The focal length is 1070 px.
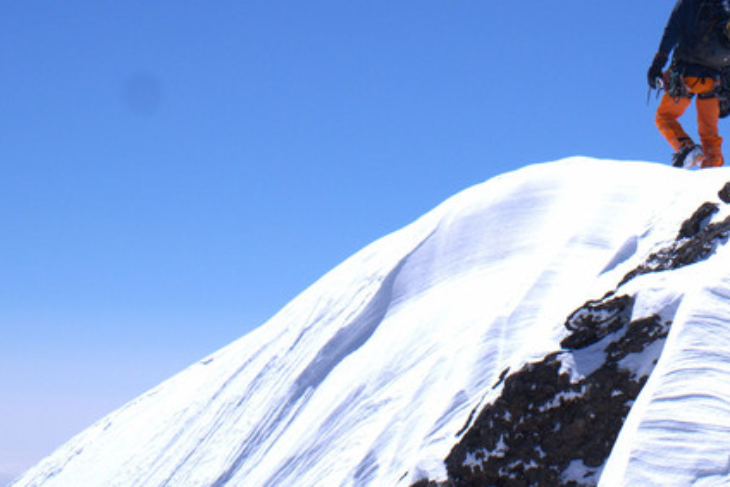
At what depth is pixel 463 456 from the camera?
8.49 m

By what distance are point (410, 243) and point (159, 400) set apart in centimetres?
671

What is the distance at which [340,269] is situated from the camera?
1719cm

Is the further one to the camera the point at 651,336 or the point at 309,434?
the point at 309,434

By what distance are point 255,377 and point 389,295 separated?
2.75 meters

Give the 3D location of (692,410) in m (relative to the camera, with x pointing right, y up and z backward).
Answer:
(2.22, -1.15, -7.16)

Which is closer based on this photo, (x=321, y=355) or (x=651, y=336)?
(x=651, y=336)

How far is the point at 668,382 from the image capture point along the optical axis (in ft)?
24.6

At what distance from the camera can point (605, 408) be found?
319 inches

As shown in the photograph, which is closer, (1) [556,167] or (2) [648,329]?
(2) [648,329]

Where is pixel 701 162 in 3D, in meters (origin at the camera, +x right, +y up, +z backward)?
(4.72, 1.10, -14.55)

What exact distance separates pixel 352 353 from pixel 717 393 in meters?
7.25

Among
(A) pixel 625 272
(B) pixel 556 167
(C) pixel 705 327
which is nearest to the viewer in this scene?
(C) pixel 705 327

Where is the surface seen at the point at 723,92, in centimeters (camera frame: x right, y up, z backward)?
(508, 212, -1452)

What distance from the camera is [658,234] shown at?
10694mm

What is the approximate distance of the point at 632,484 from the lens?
22.5ft

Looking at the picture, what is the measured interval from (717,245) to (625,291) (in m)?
1.07

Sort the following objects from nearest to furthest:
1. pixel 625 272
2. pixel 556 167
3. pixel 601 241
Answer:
pixel 625 272, pixel 601 241, pixel 556 167

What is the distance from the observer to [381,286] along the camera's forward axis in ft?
47.6

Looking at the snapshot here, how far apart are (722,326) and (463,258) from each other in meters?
6.05

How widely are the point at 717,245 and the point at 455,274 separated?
4.69 meters

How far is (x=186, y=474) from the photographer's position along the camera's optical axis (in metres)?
15.2

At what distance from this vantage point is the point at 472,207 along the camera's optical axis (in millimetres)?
14465
